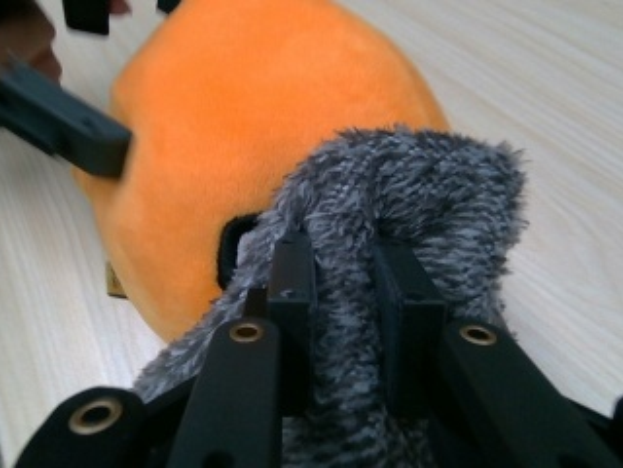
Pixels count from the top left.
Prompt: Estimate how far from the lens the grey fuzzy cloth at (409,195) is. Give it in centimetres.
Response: 9.9 centimetres

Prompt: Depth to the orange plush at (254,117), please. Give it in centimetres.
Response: 13.7 centimetres

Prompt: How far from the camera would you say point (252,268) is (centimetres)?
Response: 9.7 centimetres

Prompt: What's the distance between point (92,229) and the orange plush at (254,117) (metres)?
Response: 0.130 metres

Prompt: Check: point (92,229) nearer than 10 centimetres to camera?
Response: no

